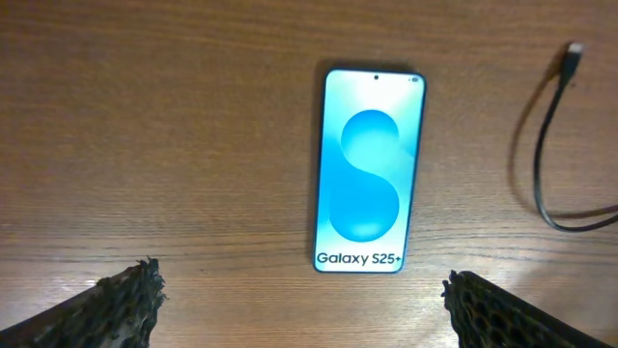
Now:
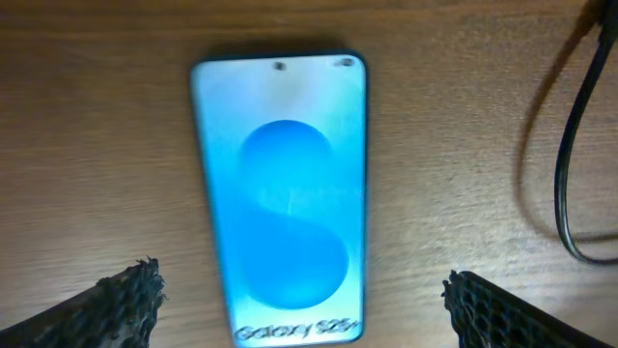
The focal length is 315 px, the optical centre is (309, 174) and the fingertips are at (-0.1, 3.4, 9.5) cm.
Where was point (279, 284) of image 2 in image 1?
[352, 221]
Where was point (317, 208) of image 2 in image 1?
[385, 170]
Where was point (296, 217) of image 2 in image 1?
[371, 174]
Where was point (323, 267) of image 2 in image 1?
[383, 212]
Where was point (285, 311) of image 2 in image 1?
[353, 242]
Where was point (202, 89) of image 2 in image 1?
[327, 86]
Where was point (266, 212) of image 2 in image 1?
[353, 169]
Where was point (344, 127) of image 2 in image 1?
[407, 118]
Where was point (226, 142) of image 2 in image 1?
[337, 120]
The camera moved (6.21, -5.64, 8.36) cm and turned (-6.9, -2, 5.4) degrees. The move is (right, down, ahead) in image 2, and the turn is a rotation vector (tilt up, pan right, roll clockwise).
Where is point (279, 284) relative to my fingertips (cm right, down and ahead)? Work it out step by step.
Match in image 1: (352, 221)
Lens distortion: small
Without the rotation = (352, 221) rotated by (6.9, 2, -5.4) degrees = (365, 178)
Parallax in y = 178 - 284 = -106 px
Pixels from centre = 178 - 174 = 4 px
Depth = (focal length * move down - pixels from centre * move ahead) / parallax = (315 * (-5.64) - 4 * 8.36) / (-106) = (-1776.6 - 33.44) / (-106) = -1810.04 / (-106) = 17.1 cm
Right of the camera = (x - centre x) * depth / focal length = (279 - 309) * 17.1 / 315 = -1.6 cm
Down from the camera = (y - centre y) * depth / focal length = (284 - 174) * 17.1 / 315 = 6.0 cm
From the fingertips = (right, down, depth) - fingertips = (-1.6, 6.0, 17.1) - (-0.1, 3.4, 9.5) = (-1.5, 2.6, 7.6) cm
Between the fingers? no
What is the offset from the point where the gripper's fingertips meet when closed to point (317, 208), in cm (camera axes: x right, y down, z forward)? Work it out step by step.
Match in image 1: (385, 170)
Lens distortion: small
Without the rotation = (385, 170) rotated by (6.9, 2, -5.4) degrees = (395, 124)
Parallax in y = 124 - 208 = -84 px
Pixels from centre = 124 - 174 = -50 px
Depth = (focal length * move down - pixels from centre * move ahead) / parallax = (315 * (-5.64) - (-50) * 8.36) / (-84) = (-1776.6 - (-418)) / (-84) = -1358.6 / (-84) = 16.2 cm
Right of the camera = (x - centre x) * depth / focal length = (317 - 309) * 16.2 / 315 = 0.4 cm
Down from the camera = (y - centre y) * depth / focal length = (208 - 174) * 16.2 / 315 = 1.7 cm
From the fingertips = (right, down, depth) - fingertips = (0.4, 1.7, 16.2) - (-0.1, 3.4, 9.5) = (0.5, -1.7, 6.7) cm
Between the fingers? no
